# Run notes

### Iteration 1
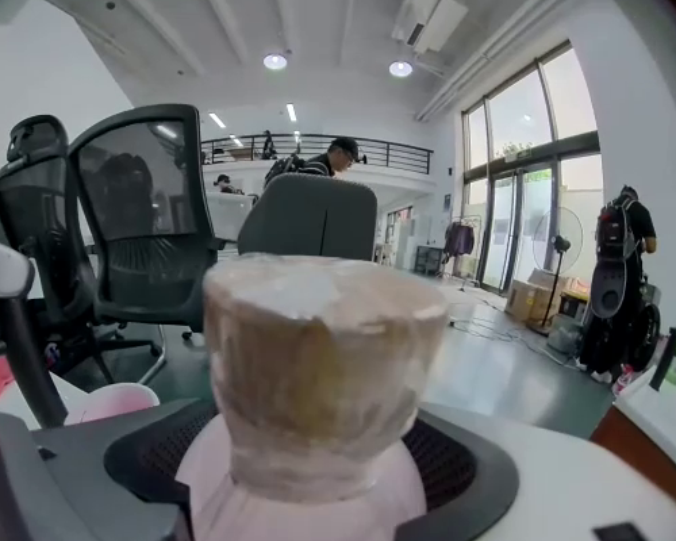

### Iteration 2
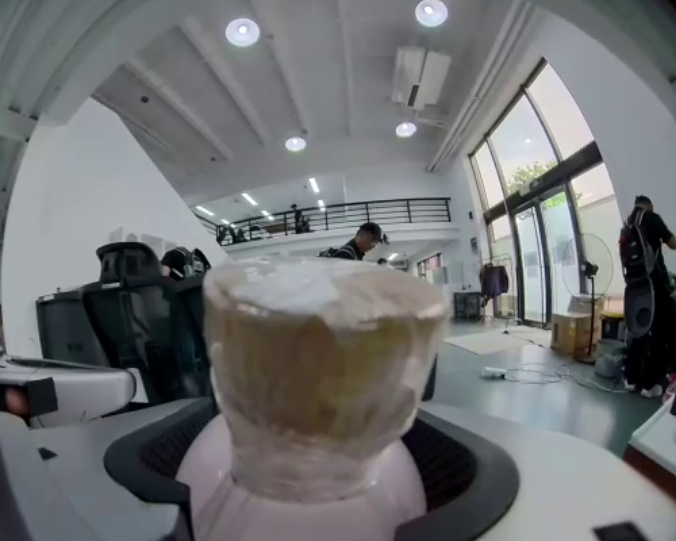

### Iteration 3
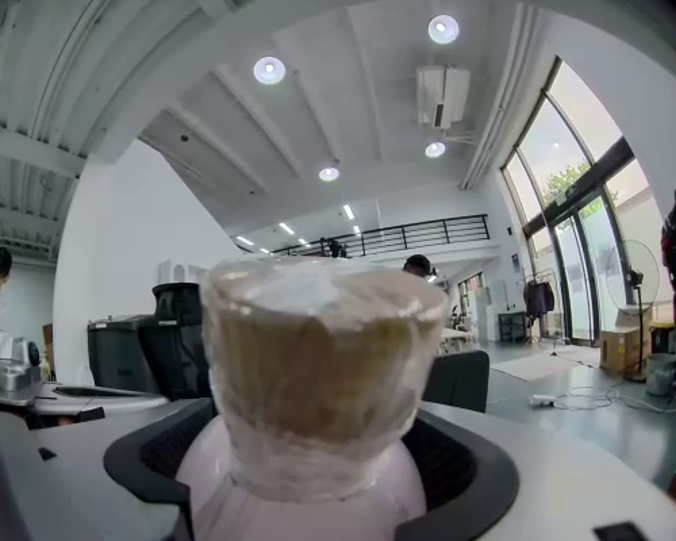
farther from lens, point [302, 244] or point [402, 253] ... Point [302, 244]
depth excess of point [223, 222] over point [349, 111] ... 1.8 m
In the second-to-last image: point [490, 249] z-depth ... 4.4 m
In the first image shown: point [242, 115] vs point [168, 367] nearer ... Point [168, 367]
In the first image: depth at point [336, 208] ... 0.5 m
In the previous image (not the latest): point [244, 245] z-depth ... 5.5 m
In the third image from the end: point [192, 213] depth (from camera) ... 0.5 m
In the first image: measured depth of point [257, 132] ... 4.6 m
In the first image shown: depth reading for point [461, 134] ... 4.2 m
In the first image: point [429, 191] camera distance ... 5.1 m
